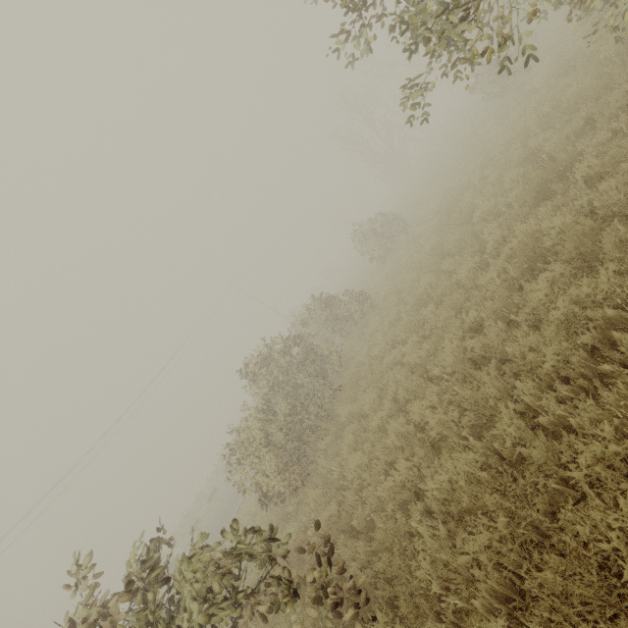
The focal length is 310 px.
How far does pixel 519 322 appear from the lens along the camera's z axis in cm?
529

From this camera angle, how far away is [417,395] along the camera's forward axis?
21.1ft

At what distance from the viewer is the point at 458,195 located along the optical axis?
11.3 metres

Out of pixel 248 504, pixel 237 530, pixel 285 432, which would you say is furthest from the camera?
pixel 248 504

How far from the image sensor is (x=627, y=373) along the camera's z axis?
330cm

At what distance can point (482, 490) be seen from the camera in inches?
143

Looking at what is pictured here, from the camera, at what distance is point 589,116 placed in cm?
676

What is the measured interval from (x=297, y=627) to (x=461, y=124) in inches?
1087

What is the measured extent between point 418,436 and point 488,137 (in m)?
13.1

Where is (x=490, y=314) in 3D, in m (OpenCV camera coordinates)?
(3.17, 0.01, 5.65)

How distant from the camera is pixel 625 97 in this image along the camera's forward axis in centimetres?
568

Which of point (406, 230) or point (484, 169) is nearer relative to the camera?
point (484, 169)

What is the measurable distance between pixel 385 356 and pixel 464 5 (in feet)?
25.1

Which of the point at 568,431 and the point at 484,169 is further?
the point at 484,169

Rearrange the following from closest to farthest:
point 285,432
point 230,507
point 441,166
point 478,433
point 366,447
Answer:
point 478,433 < point 366,447 < point 285,432 < point 230,507 < point 441,166

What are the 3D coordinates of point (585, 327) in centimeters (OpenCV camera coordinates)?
(322, 16, 373)

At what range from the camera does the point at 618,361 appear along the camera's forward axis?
333 centimetres

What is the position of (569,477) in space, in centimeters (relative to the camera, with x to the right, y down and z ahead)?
(254, 162, 312)

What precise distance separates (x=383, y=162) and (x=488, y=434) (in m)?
34.0

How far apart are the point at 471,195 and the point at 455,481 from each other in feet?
31.3

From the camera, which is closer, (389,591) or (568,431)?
(568,431)
